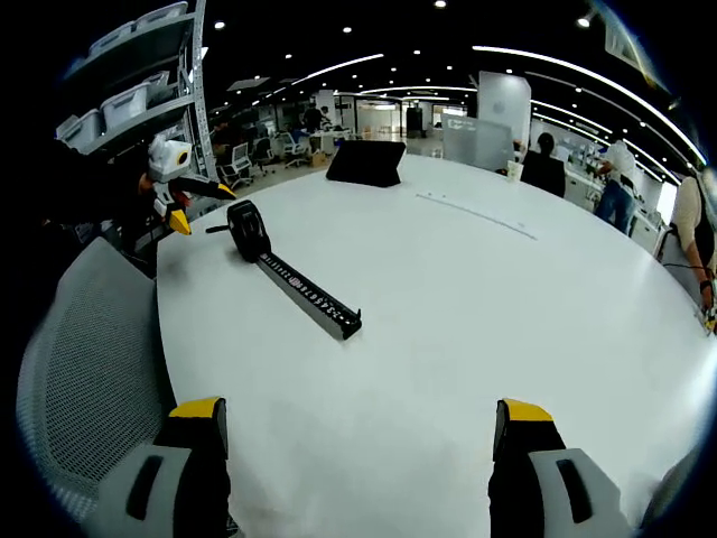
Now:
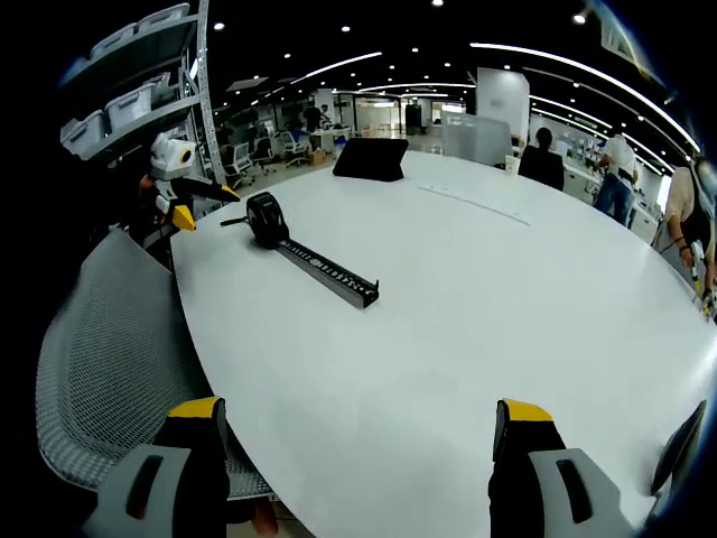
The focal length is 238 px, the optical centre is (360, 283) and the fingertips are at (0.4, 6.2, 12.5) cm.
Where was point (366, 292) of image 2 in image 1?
[347, 322]
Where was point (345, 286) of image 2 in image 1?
[324, 313]
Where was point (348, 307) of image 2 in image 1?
[328, 337]
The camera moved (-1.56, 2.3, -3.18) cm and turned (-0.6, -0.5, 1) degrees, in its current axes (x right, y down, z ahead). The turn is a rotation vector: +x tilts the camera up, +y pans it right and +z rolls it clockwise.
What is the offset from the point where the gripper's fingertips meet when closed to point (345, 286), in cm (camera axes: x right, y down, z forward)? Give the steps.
Match in image 1: (324, 313)
Lens distortion: small
Corrected for the turn = (324, 313) rotated by (0.6, 0.5, -1) degrees = (327, 311)
Shift in y = 311 - 286 = 25 px
Pixels from centre = 311 - 283 = 28 px
Depth = (focal length * move down - pixels from centre * move ahead) / shift = (238 * 2.3 - 28 * (-3.18)) / 25 = (547.4 - (-89.04)) / 25 = 636.44 / 25 = 25.5 cm
Right of the camera = (x - centre x) * depth / focal length = (345 - 360) * 25.5 / 238 = -1.6 cm
Down from the camera = (y - centre y) * depth / focal length = (286 - 283) * 25.5 / 238 = 0.3 cm
From the fingertips = (right, down, depth) - fingertips = (-1.6, 0.3, 25.5) - (0.4, 6.2, 12.5) = (-2.0, -5.9, 13.0) cm
Would the fingertips close on that exact spot? no
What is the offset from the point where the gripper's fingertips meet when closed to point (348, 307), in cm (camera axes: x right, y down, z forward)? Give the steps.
Match in image 1: (328, 337)
Lens distortion: small
Corrected for the turn = (328, 337) rotated by (0.6, 0.5, -1) degrees = (331, 335)
Shift in y = 335 - 307 = 28 px
Pixels from centre = 335 - 283 = 52 px
Depth = (focal length * move down - pixels from centre * move ahead) / shift = (238 * 2.3 - 52 * (-3.18)) / 28 = (547.4 - (-165.36)) / 28 = 712.76 / 28 = 25.5 cm
Right of the camera = (x - centre x) * depth / focal length = (348 - 360) * 25.5 / 238 = -1.3 cm
Down from the camera = (y - centre y) * depth / focal length = (307 - 283) * 25.5 / 238 = 2.6 cm
From the fingertips = (right, down, depth) - fingertips = (-1.3, 2.6, 25.5) - (0.4, 6.2, 12.5) = (-1.7, -3.6, 13.0) cm
Would the fingertips close on that exact spot? no
